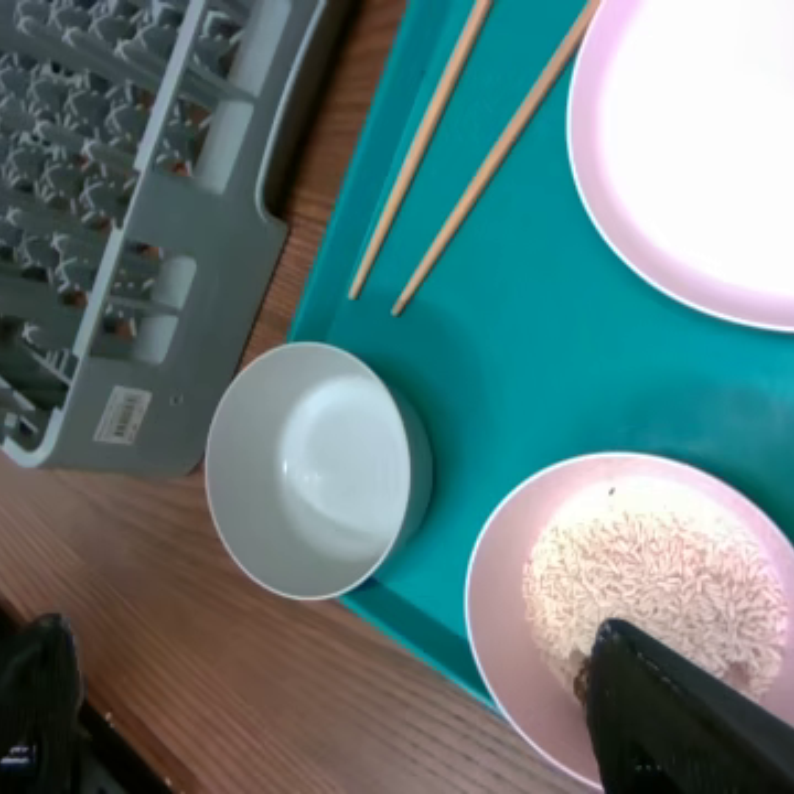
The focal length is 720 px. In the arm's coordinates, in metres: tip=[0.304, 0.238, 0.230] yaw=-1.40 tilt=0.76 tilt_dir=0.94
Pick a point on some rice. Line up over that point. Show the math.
Rice: pixel (647, 559)
Where the gripper would land: (646, 525)
Gap right in the image ≈ 0.001 m
Gap up in the image ≈ -0.012 m
Image right, in the arm's axes = (cos(yaw), sin(yaw)) = (cos(-1.40), sin(-1.40)) = (0.170, -0.985)
Image up, in the arm's axes = (-sin(yaw), cos(yaw)) = (0.985, 0.170)
Move = gap right × image right + gap up × image up = 0.001 × (0.170, -0.985) + (-0.012) × (0.985, 0.170) = (-0.012, -0.003) m
New position = tip + move = (0.304, 0.238) + (-0.012, -0.003) = (0.292, 0.235) m
Distance to move = √((-0.012)² + (-0.003)²) = 0.012 m
Lined up to begin with (within 0.02 m)? 0.012 < 0.02, so yes
